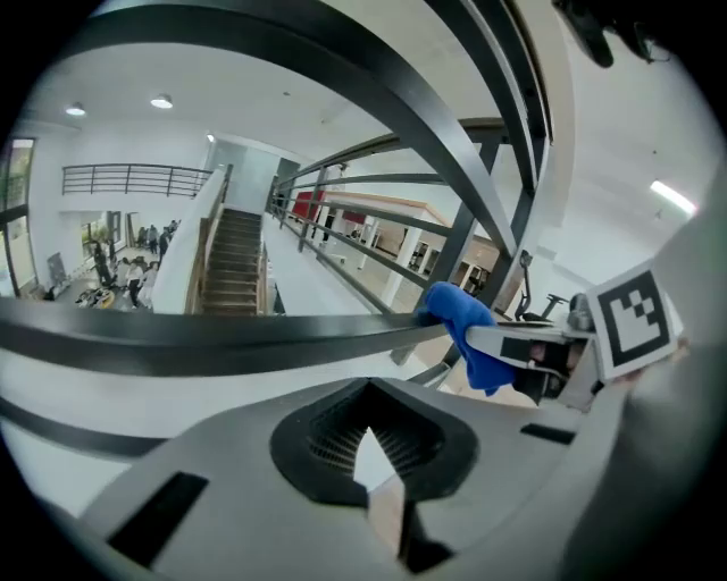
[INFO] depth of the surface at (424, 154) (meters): 0.17
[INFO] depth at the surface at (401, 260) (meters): 0.96
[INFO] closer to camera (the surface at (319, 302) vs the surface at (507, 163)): surface at (319, 302)
